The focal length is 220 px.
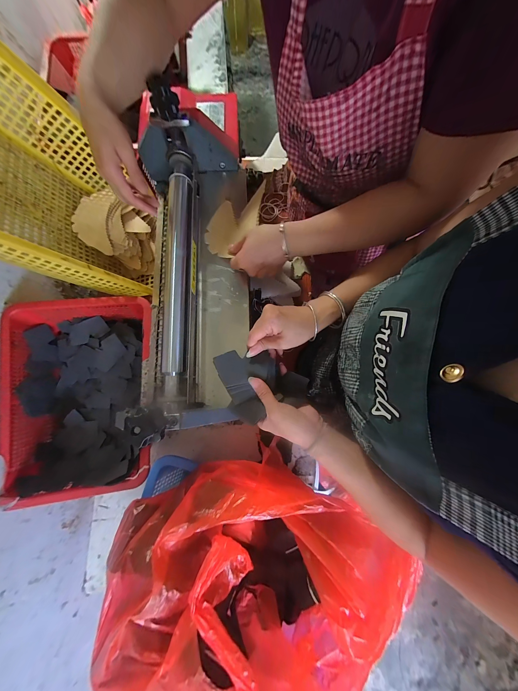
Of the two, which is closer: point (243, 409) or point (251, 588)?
point (243, 409)

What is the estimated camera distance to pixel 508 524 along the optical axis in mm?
134

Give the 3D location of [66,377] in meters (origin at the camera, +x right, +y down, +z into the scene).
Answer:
(-0.473, 0.078, 0.536)

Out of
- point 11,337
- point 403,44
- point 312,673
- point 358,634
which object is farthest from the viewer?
point 11,337

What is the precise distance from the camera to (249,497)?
0.309 metres

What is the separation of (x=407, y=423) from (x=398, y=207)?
0.278 m

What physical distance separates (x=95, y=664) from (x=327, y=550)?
36.9cm

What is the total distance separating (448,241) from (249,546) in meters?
0.539

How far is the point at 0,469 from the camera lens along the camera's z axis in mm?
427

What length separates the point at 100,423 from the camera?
49.3cm

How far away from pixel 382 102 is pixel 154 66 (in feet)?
1.372

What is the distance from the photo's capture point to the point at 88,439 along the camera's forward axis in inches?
19.17

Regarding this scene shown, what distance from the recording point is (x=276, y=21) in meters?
0.286

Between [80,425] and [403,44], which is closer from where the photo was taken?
[403,44]

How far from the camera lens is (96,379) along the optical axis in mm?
510

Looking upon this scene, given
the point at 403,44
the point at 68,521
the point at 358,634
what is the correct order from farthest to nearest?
the point at 68,521, the point at 358,634, the point at 403,44

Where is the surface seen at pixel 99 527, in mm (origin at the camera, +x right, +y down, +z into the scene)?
(-385, 437, 524)

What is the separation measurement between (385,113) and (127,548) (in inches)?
26.90

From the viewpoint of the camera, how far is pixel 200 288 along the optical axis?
0.424m

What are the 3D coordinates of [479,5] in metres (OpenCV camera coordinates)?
(0.180, -0.279, 0.178)

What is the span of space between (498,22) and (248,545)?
0.718 m

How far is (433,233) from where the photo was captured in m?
0.303
